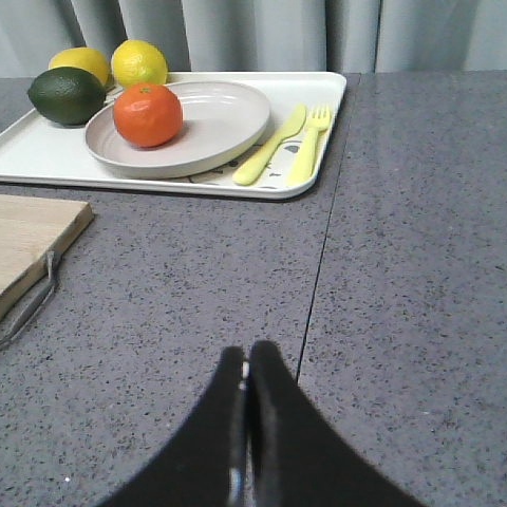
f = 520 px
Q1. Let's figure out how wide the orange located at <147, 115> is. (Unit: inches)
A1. Around 2.7 in across.

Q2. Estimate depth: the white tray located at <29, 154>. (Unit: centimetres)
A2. 58.1 cm, roughly.

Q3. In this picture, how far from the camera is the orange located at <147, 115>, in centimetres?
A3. That's 52.3 cm.

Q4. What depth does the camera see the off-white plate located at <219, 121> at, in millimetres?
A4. 586 mm.

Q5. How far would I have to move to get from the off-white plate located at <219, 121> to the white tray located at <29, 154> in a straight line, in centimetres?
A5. Close to 21.4 cm.

